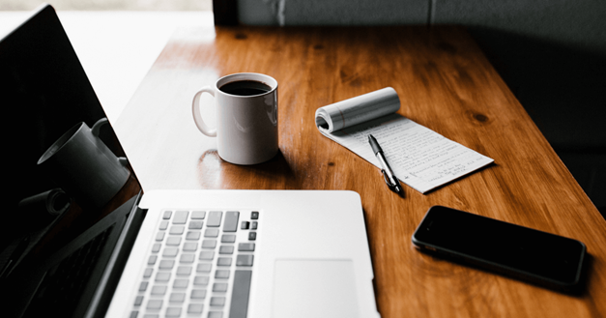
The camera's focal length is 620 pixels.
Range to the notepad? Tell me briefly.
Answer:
Approximately 27.8 in.
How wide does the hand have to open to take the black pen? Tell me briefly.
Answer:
The black pen: about 0.4 in.
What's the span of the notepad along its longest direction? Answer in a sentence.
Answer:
It measures roughly 7.4 in.
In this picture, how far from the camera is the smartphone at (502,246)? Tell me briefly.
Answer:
Depth: 21.1 in.
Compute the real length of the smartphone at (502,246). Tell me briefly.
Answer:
Around 5.7 in, longest side.
